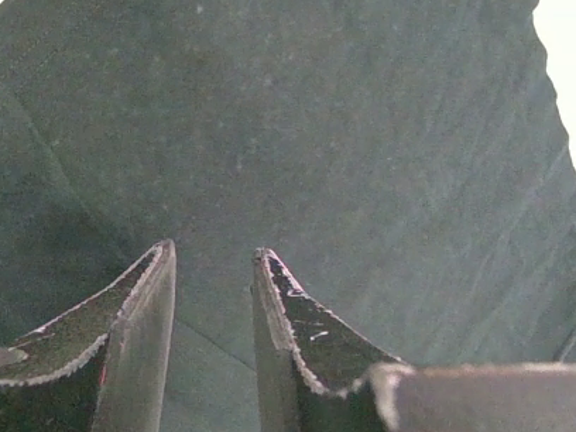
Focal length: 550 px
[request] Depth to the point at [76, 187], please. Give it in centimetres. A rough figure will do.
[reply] 19
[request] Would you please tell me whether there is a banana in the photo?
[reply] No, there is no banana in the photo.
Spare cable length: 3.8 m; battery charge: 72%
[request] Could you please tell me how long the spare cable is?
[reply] The spare cable is 3.8 m long.
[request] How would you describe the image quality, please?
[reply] Slightly grainy and soft.
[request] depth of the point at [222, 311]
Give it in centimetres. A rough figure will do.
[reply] 25
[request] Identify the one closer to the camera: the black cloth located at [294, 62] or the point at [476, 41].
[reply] black cloth located at [294, 62]
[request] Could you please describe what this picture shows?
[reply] Two worn, dark gripper fingers point into view over a dark grey-green, cloth-like surface with faint creases, and there is a bright white area at the right edge.
